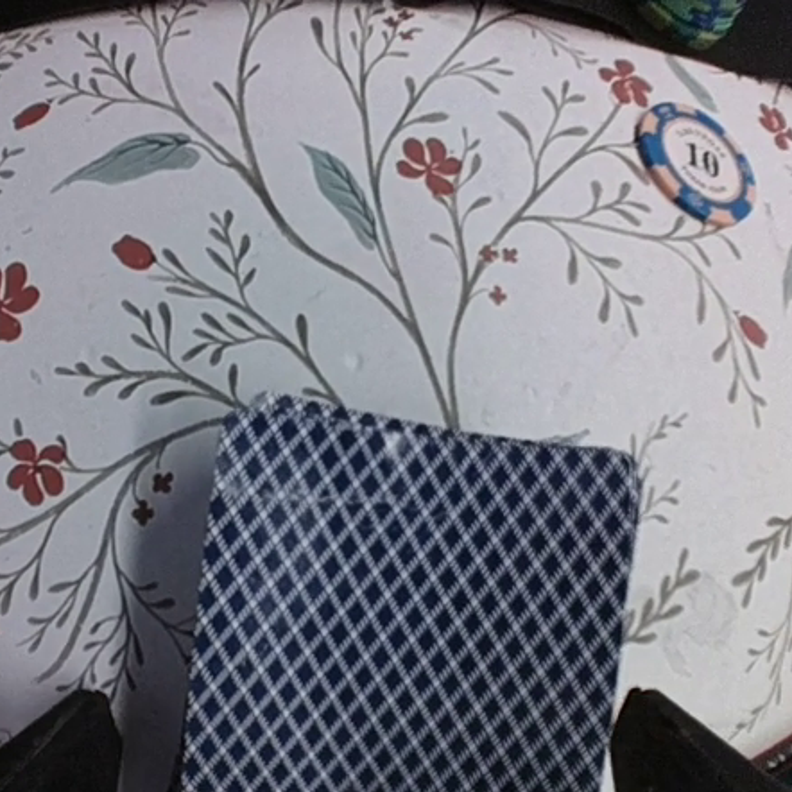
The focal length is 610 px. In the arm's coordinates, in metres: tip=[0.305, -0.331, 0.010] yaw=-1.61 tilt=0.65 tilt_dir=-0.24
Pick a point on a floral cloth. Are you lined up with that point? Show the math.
Floral cloth: pixel (129, 223)
Spot straight below the gripper: (364, 731)
Offset right in the image ≈ -0.047 m
Offset up in the image ≈ 0.095 m
Image right, in the arm's axes = (cos(yaw), sin(yaw)) = (cos(-1.61), sin(-1.61)) = (-0.039, -0.999)
Image up, in the arm's axes = (-sin(yaw), cos(yaw)) = (0.999, -0.039)
Move = offset right × image right + offset up × image up = -0.047 × (-0.039, -0.999) + 0.095 × (0.999, -0.039) = (0.097, 0.043) m
Target = tip + move = (0.305, -0.331) + (0.097, 0.043) = (0.402, -0.288) m
Length of the move = √(0.097² + 0.043²) = 0.106 m
Lined up (within 0.02 m)? 0.106 ≥ 0.02, so no
